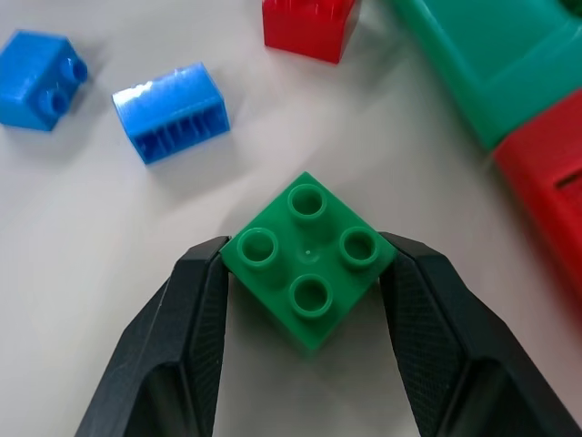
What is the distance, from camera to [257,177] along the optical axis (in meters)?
0.119

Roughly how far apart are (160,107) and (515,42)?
0.101 m

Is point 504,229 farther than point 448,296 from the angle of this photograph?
Yes

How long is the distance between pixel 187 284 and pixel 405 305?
0.049 metres

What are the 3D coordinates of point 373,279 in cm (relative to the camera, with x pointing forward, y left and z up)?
(8.4, -2.0, -1.5)

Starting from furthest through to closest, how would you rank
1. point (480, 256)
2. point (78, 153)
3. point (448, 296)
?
1. point (78, 153)
2. point (480, 256)
3. point (448, 296)

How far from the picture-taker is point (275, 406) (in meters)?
0.088

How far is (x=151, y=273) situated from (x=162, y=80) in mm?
62

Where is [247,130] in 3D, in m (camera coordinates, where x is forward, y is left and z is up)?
(0.128, 0.014, 0.031)

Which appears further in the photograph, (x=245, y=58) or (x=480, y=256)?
(x=245, y=58)

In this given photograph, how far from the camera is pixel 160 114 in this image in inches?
4.35

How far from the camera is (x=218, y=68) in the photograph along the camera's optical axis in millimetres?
142

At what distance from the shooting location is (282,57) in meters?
0.143

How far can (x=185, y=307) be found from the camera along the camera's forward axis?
7.0cm

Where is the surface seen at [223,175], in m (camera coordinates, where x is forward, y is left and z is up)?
(0.120, 0.021, 0.014)

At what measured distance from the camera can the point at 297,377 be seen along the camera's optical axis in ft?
0.297

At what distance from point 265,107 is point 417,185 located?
6.0 cm

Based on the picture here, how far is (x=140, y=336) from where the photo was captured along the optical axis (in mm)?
65

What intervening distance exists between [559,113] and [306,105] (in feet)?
0.251

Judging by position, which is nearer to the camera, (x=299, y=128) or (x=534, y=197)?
(x=534, y=197)

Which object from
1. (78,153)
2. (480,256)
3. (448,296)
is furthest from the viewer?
(78,153)

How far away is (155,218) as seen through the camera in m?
0.114
